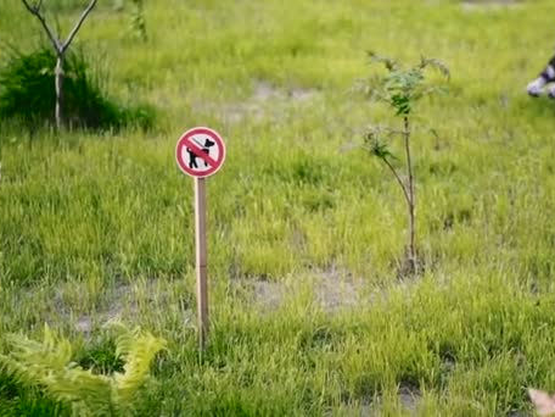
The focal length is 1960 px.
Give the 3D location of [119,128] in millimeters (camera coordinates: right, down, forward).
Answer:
(-1167, -590, 14508)

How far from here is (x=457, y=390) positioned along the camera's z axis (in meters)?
7.70

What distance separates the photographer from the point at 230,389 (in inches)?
296

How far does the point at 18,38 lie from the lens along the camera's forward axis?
63.7 feet

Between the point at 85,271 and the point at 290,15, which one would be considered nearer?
the point at 85,271

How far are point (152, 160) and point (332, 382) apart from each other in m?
5.42

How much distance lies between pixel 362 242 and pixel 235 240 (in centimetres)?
72

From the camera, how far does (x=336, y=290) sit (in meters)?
9.79

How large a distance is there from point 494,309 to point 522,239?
184 centimetres

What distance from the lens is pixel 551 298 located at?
9142 mm

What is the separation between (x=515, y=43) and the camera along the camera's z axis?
2022cm

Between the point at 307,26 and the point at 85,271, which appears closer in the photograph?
the point at 85,271

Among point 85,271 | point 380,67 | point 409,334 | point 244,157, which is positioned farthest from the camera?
point 380,67

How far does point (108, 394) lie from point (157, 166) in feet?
21.1

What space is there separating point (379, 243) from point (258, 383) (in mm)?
2981

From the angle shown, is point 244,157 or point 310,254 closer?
point 310,254

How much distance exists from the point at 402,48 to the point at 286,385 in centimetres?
1186

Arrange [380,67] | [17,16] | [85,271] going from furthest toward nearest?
[17,16], [380,67], [85,271]

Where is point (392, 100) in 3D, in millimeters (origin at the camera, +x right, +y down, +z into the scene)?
(610, -571, 10358)

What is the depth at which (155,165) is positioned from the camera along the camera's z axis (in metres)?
12.9

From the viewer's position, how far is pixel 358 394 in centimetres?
782

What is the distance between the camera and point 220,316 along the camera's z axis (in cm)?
885

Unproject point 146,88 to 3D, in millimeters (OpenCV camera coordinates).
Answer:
(-1132, -1037, 16945)
